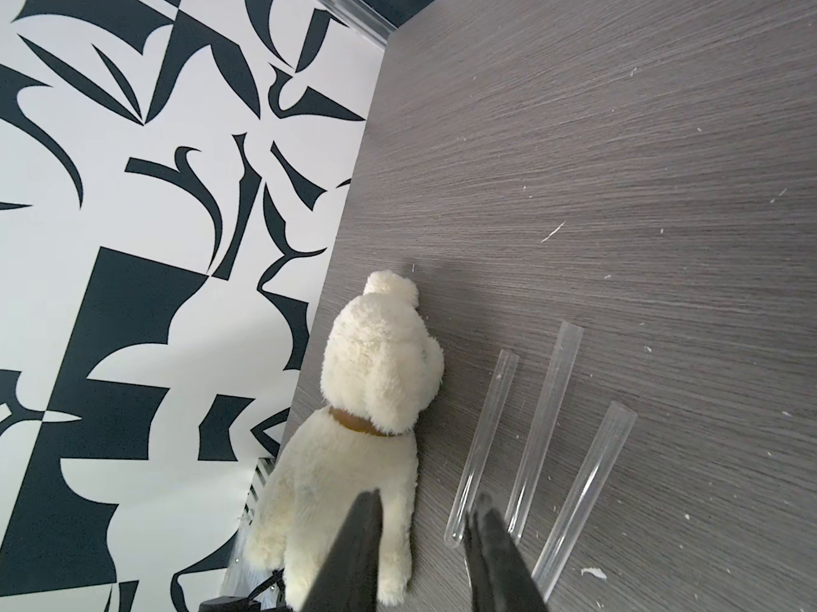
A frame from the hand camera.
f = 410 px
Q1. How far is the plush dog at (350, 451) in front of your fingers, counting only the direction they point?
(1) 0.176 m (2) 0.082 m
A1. (1) 0.176 m

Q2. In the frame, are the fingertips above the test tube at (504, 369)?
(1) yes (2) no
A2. (2) no

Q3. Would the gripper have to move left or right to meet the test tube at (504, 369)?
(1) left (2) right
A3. (2) right

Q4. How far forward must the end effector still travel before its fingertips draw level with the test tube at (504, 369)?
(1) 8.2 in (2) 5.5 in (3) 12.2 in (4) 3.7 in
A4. (1) 8.2 in

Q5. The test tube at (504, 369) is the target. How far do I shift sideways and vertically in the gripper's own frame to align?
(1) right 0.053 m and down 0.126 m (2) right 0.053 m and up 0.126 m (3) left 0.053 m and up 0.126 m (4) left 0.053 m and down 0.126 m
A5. (1) right 0.053 m and down 0.126 m

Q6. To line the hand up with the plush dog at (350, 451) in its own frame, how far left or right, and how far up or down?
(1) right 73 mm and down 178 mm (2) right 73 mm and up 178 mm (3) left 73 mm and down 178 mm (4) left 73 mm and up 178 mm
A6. (3) left 73 mm and down 178 mm

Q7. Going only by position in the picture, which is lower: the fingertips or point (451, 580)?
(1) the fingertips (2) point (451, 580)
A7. (2) point (451, 580)

